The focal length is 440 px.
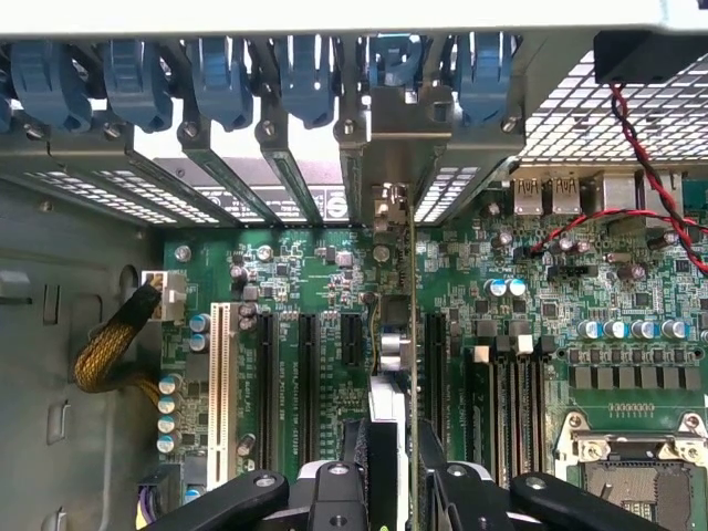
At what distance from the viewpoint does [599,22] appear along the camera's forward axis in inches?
2.73

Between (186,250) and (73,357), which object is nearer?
(73,357)

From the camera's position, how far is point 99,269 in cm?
18.1

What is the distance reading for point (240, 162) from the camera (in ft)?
0.418

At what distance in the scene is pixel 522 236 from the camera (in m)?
0.216

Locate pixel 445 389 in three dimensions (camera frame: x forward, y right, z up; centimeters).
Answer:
(21.1, 4.5, -5.8)

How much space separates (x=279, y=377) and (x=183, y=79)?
14.8 centimetres

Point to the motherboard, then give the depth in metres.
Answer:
(331, 277), 0.219 metres

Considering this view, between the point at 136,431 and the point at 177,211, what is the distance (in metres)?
0.108

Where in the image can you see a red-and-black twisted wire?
[649, 170]

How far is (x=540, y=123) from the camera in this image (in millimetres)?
143

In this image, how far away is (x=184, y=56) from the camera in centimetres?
10.1

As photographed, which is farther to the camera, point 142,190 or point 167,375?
point 167,375

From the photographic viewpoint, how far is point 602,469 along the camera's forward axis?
0.676ft

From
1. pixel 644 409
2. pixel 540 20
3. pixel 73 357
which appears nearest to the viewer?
pixel 540 20

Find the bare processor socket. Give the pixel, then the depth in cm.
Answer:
[636,464], 20.6 cm

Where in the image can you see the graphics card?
[410,277]

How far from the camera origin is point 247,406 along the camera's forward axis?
21.4 centimetres

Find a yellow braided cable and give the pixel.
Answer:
[112,344]

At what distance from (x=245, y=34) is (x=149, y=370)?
0.601 ft

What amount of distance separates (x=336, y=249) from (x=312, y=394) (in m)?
0.072

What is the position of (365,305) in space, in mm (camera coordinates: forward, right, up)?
(217, 6, -18)
